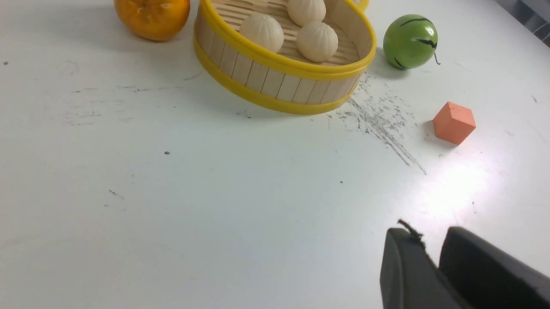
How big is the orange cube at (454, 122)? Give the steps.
Physical size ≈ 4.7 cm
Edge pixels: (448, 141), (460, 106)
Size in the image = √((460 − 448)² + (141 − 106)²) = 37 px
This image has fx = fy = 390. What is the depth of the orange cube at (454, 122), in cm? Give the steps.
Depth = focal length × physical size / size in the image = 390 × 4.7 / 37 = 49.5 cm
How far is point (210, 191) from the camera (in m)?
0.35
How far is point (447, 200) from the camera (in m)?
0.44
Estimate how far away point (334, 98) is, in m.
0.46
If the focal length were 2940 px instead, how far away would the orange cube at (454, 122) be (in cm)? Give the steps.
Depth = focal length × physical size / size in the image = 2940 × 4.7 / 37 = 373.5 cm
